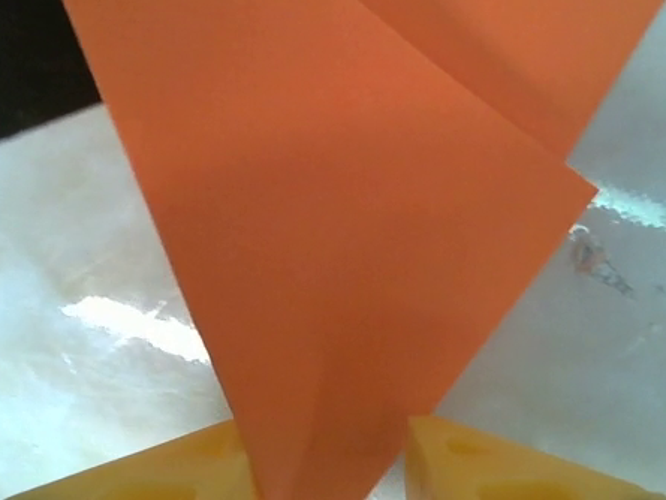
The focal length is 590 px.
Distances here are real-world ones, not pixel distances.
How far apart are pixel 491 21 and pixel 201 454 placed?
0.240ft

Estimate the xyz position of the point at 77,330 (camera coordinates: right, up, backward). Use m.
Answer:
(-0.047, -0.015, -0.108)

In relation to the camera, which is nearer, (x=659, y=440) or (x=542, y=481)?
(x=542, y=481)

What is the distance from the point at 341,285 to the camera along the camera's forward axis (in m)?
0.09

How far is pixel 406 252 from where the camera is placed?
0.09 metres

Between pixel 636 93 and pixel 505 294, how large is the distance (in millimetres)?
37

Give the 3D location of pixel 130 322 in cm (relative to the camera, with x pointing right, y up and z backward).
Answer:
(-3.7, -1.3, -10.7)

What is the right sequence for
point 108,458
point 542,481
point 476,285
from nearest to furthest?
point 542,481 → point 476,285 → point 108,458

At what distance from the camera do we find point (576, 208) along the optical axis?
0.298 feet

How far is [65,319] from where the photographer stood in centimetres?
10.8

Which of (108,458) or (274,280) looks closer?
(274,280)

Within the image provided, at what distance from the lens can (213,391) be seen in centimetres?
10.9

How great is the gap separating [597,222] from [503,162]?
2.1 centimetres

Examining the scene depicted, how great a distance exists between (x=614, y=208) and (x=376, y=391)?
0.05 metres

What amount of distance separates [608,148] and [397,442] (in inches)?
2.30

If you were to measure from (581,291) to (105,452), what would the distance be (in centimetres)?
9.2

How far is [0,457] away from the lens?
0.12 m

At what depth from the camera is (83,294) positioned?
0.350ft

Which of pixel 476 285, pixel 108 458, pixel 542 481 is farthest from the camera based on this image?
pixel 108 458

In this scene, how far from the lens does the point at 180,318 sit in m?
0.11

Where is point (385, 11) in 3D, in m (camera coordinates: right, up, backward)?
(0.008, 0.035, -0.084)

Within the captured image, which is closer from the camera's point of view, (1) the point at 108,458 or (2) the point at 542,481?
(2) the point at 542,481

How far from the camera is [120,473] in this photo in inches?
2.86
